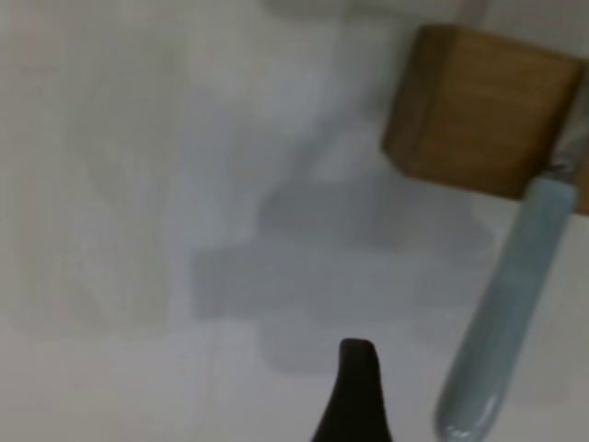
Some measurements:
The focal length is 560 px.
Operator: The spot at pixel (380, 23) is how far from the spot at pixel (439, 280)? [centimetres]
Robot: Somewhere around 7.7 centimeters.
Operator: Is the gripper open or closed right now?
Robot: Can't tell from this view
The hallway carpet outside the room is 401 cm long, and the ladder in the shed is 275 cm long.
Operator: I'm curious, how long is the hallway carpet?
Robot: The hallway carpet is 401 cm long.
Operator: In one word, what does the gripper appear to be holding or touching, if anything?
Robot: Nothing
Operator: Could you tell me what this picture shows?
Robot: A blurry view of a pale surface with soft shadows, a brown wooden block-like object at the upper right, a long blue-grey handle beside it, and a dark finger-like tip at the bottom edge.
